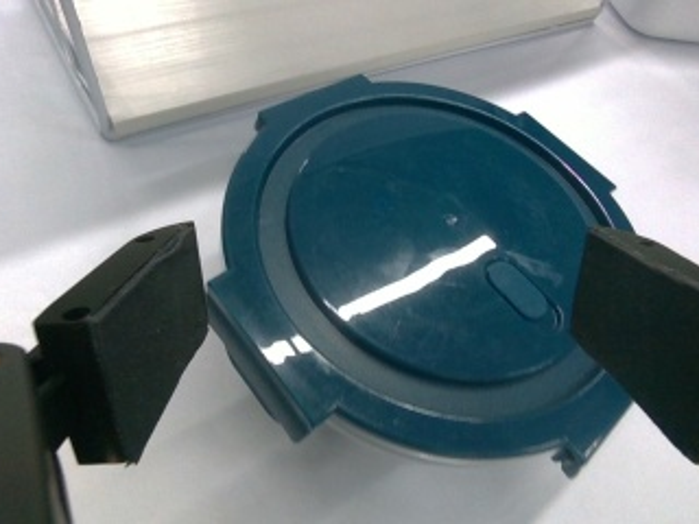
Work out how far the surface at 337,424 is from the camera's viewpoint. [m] 0.124 metres.
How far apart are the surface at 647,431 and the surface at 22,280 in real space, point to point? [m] 0.270 metres.
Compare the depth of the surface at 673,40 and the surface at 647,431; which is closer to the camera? The surface at 647,431.
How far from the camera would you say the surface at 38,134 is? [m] 0.228 metres.
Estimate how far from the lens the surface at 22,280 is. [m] 0.188 metres.
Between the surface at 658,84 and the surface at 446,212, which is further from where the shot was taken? The surface at 658,84.
